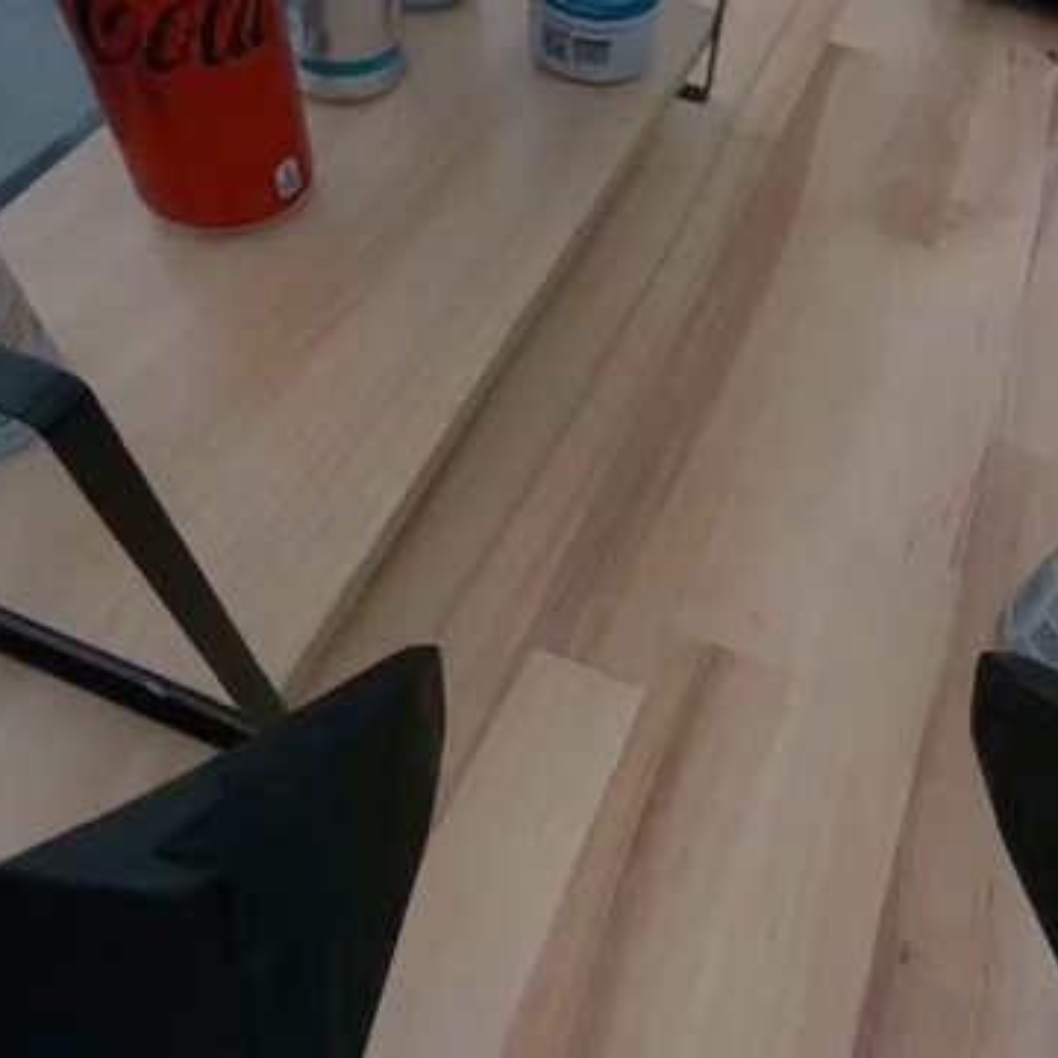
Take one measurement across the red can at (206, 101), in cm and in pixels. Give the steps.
True span: about 6.1 cm
Edges: (111, 123), (295, 82)
Span in pixels = sqrt((295 - 111)^2 + (123 - 82)^2) = 189 px
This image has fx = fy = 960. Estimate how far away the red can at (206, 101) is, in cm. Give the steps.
Distance = focal length * true span / span in pixels = 960 * 6.1 / 189 = 31.0 cm
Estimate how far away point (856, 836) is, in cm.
30.7
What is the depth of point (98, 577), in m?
0.279
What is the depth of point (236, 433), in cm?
31.0
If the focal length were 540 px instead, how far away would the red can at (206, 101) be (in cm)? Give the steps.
Distance = focal length * true span / span in pixels = 540 * 6.1 / 189 = 17.4 cm
